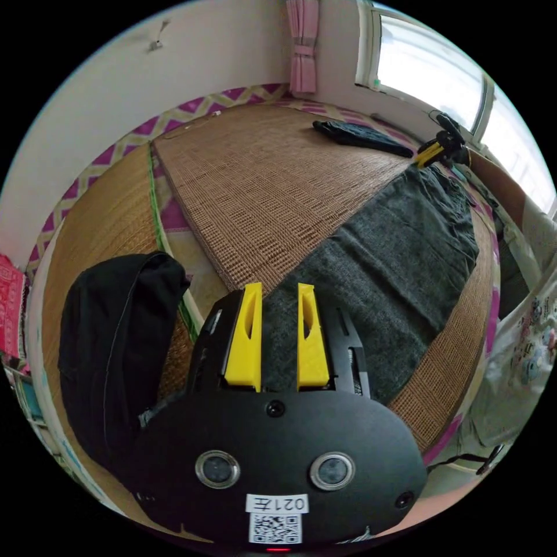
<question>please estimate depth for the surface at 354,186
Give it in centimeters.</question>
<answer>34.3 centimeters</answer>
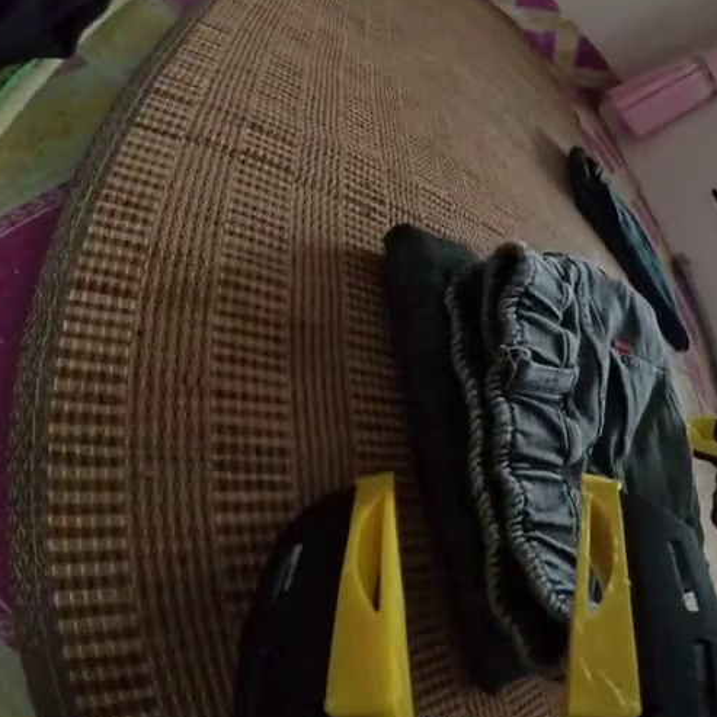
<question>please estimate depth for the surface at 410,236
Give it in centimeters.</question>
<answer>22.6 centimeters</answer>
